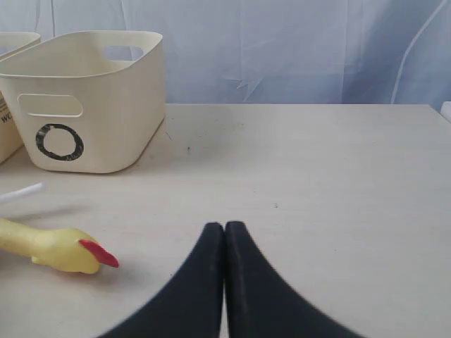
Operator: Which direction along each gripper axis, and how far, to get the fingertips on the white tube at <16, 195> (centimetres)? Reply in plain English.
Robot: It's 23.7 centimetres to the left, 11.4 centimetres down and 26.5 centimetres forward.
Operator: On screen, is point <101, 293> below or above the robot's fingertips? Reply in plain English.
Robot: Point <101, 293> appears below the robot's fingertips in the photo.
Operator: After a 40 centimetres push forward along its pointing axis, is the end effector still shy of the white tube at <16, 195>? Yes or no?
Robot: No
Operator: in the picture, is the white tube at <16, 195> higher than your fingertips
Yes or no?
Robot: Yes.
